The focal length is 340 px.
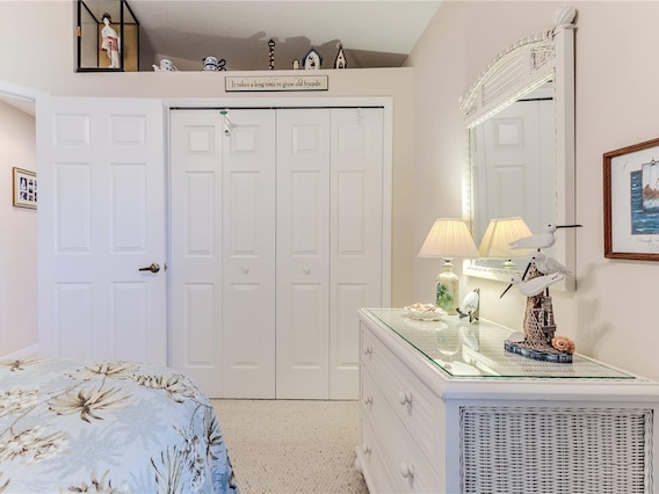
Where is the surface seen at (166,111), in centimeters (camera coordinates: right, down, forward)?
(-119, -98, 246)

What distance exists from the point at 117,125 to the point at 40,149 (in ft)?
1.76

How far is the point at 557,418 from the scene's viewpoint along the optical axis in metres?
0.82

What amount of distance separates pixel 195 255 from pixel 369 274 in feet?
4.26

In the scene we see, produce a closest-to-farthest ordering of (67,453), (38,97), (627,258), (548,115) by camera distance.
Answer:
(67,453) < (627,258) < (548,115) < (38,97)

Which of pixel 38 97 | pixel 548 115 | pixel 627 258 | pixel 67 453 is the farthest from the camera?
pixel 38 97

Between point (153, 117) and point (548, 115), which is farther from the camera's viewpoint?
point (153, 117)

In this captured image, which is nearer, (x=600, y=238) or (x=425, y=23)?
(x=600, y=238)

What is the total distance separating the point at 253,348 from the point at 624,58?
245 cm

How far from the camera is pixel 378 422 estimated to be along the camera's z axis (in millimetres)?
1367

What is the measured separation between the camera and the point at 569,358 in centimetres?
95

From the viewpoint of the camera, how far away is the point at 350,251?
8.43 feet

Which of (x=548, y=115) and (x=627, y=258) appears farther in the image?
(x=548, y=115)

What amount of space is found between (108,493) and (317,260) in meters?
1.98

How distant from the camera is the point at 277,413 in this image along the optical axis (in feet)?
7.66

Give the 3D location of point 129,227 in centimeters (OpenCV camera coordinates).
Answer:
(-140, -13, 237)

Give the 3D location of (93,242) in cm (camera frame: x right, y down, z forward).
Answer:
(-164, -3, 234)

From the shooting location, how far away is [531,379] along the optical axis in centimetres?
84

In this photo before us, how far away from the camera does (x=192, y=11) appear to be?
228 centimetres

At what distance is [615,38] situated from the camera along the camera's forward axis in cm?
96

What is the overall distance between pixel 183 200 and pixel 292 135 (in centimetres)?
93

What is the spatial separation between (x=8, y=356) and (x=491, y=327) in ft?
13.1

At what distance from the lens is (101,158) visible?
2338 mm
